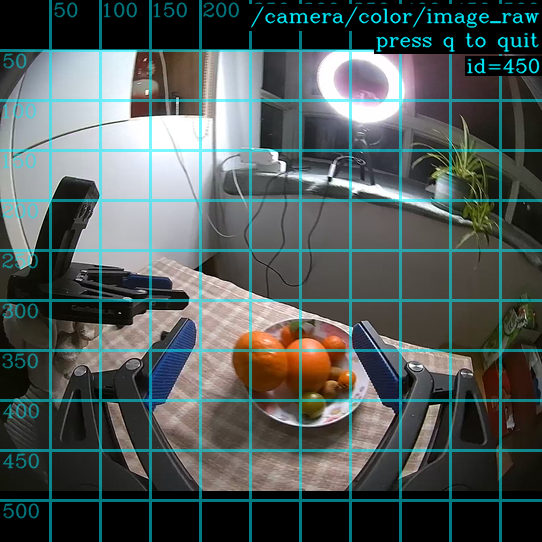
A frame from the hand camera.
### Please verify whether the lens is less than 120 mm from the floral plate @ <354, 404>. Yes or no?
no

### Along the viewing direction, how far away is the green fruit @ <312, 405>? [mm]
The depth is 192 mm.

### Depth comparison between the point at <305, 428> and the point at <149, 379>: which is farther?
My answer is the point at <305, 428>.

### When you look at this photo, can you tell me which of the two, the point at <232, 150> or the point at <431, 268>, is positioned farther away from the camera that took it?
That would be the point at <232, 150>.

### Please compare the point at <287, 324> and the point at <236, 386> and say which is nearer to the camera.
I'd say the point at <236, 386>.

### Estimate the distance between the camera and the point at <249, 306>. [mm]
Approximately 395 mm.

